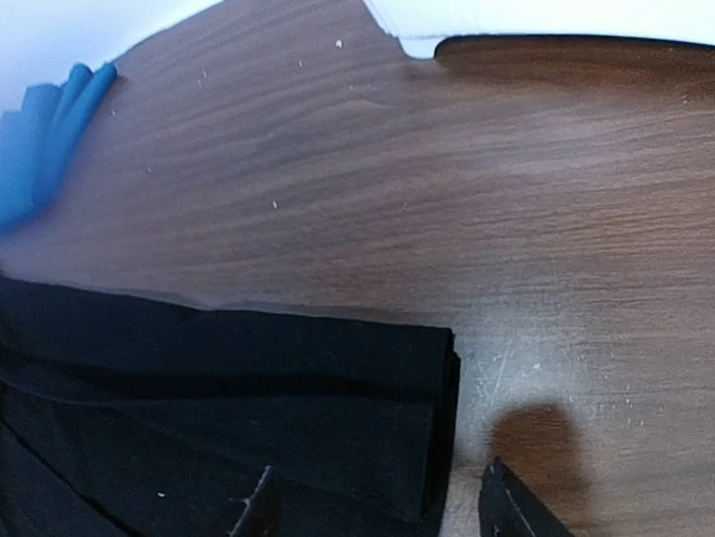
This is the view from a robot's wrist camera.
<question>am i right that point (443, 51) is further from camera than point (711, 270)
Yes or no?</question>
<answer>Yes.</answer>
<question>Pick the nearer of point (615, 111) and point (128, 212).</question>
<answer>point (615, 111)</answer>
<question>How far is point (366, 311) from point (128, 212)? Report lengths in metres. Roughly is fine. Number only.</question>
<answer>0.23</answer>
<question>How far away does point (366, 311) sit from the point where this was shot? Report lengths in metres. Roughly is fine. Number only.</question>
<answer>0.20</answer>
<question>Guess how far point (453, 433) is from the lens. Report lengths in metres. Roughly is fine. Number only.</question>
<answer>0.16</answer>
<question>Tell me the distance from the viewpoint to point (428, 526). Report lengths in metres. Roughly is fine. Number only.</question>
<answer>0.15</answer>
